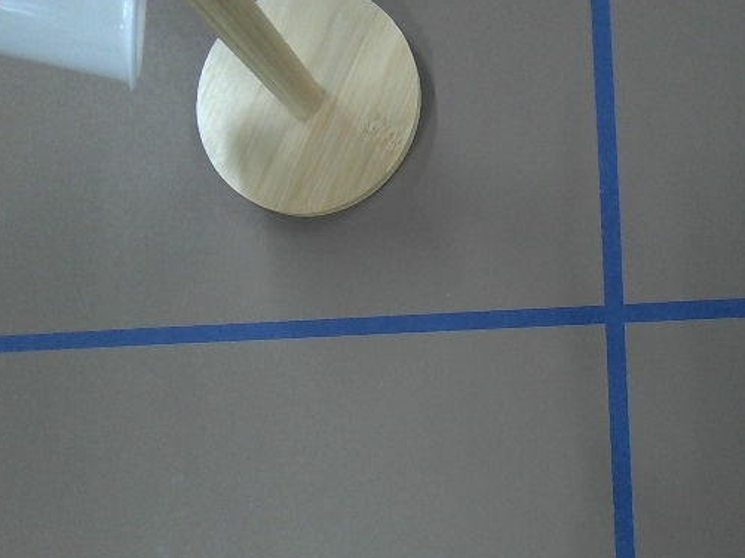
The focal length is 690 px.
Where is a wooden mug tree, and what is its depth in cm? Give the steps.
Position in the image: (307, 131)
Edges: (196, 106), (419, 106)
Span in pixels = 419 - 196 = 223 px
True span ≈ 12.7 cm
Distance = focal length × true span / span in pixels = 690 × 12.7 / 223 = 39.3 cm
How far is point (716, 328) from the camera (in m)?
0.362
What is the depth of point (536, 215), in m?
0.375
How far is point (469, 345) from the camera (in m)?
0.378
